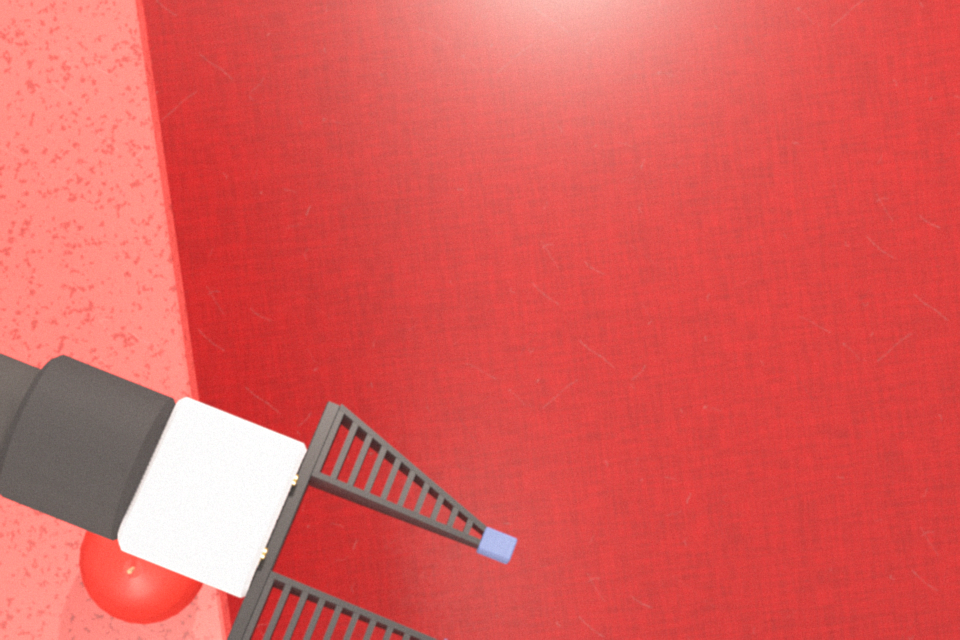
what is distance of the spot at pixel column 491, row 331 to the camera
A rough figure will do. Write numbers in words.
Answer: One hundred eighty-two centimetres
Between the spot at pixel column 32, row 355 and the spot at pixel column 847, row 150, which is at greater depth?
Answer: The spot at pixel column 847, row 150
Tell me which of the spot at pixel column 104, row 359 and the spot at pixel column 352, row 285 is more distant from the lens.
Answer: The spot at pixel column 352, row 285
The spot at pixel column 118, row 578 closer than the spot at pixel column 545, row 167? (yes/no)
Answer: Yes
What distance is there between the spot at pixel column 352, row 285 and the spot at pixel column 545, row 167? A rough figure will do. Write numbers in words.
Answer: Twenty-three centimetres
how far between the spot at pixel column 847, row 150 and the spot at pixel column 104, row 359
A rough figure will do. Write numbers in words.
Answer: Ninety-four centimetres
